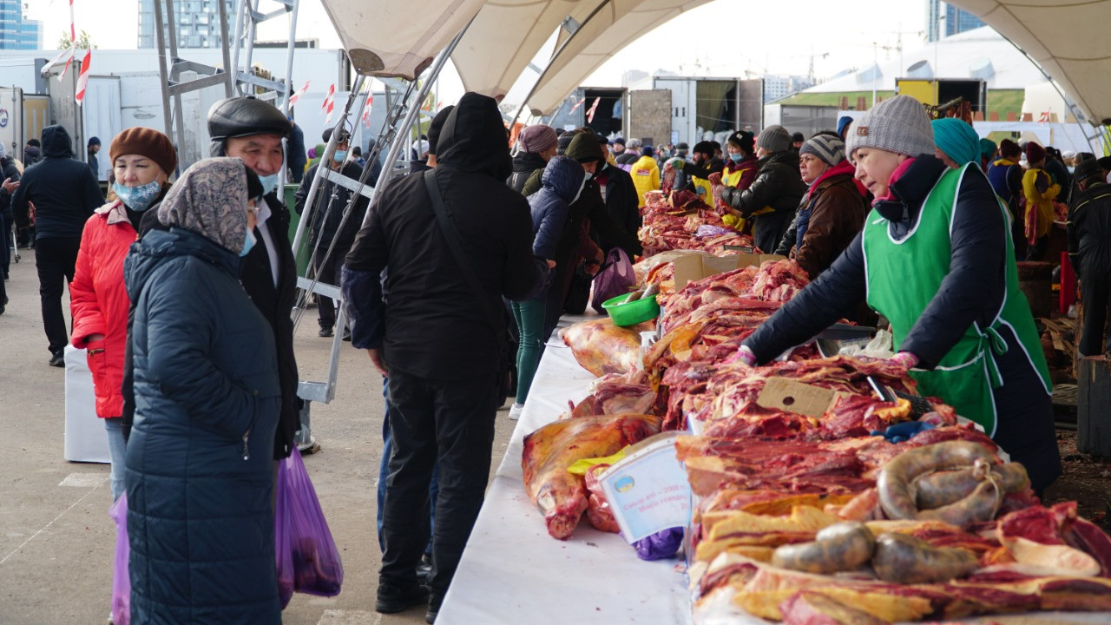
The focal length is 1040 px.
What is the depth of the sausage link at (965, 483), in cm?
209.2
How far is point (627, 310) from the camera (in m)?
5.770
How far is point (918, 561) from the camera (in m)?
1.827
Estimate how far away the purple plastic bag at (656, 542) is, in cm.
317.8
